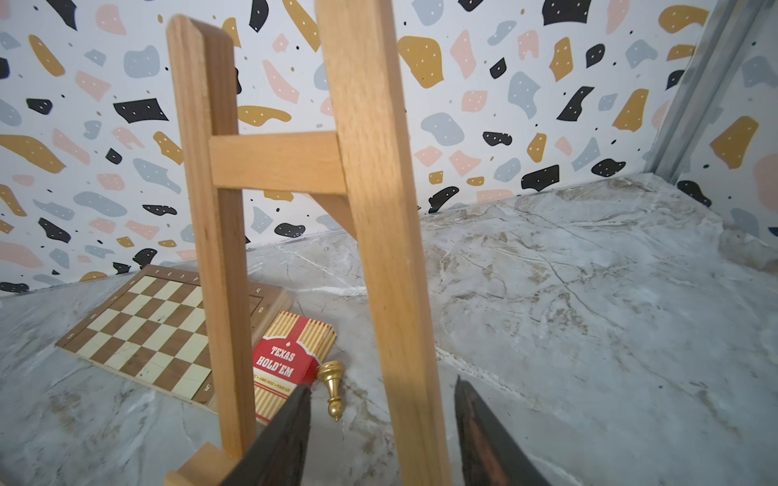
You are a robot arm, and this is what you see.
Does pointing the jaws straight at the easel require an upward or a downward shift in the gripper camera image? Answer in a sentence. Go up.
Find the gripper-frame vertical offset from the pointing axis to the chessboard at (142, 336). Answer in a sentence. You'd move 12.7 centimetres down.
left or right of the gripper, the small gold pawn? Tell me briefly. Left for the small gold pawn.
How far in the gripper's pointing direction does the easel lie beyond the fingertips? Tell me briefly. The easel: 2.1 centimetres.
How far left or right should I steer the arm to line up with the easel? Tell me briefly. About 1.1 centimetres left, I think.
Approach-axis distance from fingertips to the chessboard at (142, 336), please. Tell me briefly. Roughly 15.4 centimetres ahead of the tips.
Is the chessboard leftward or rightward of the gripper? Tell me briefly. Left, judging by the image.
